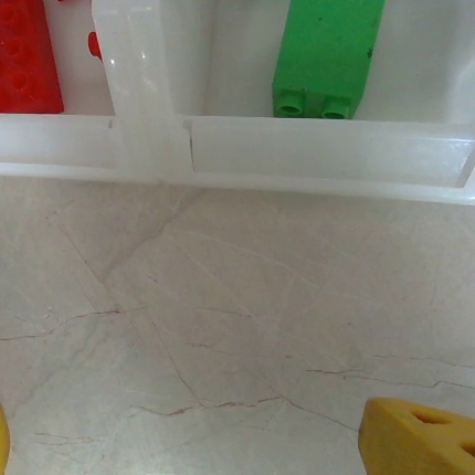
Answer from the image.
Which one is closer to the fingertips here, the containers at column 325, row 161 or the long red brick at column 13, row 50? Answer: closer: the containers
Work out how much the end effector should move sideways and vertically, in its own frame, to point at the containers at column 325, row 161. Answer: 4.9 cm right / 3.8 cm up
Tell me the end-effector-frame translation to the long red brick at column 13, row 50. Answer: 7.6 cm left / 7.2 cm up / 15.0 cm forward
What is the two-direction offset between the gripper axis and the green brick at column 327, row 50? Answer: 5.1 cm right / 7.2 cm up
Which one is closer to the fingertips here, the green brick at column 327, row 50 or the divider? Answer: closer: the divider
